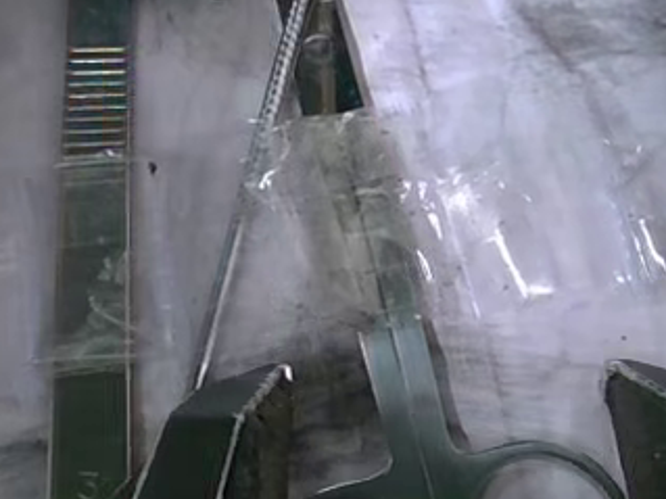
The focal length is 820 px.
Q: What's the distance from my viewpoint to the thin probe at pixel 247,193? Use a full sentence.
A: In this image, the depth of the thin probe at pixel 247,193 is roughly 11.3 centimeters.
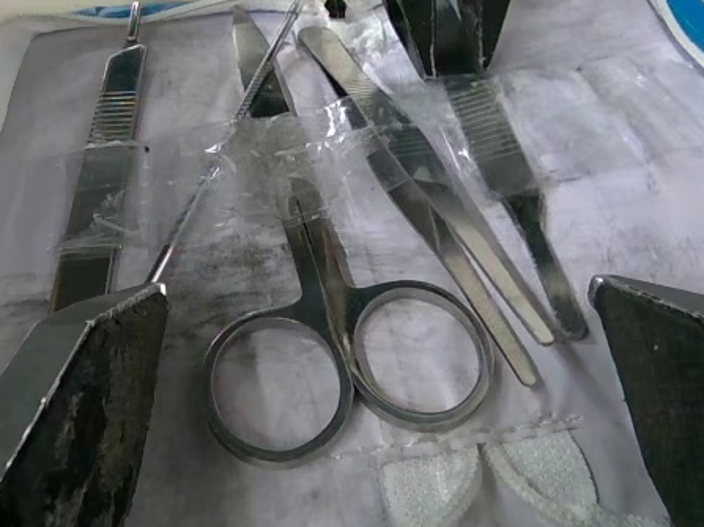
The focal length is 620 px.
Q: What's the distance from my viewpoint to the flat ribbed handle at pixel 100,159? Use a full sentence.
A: In this image, the depth of the flat ribbed handle at pixel 100,159 is roughly 12.6 centimeters.
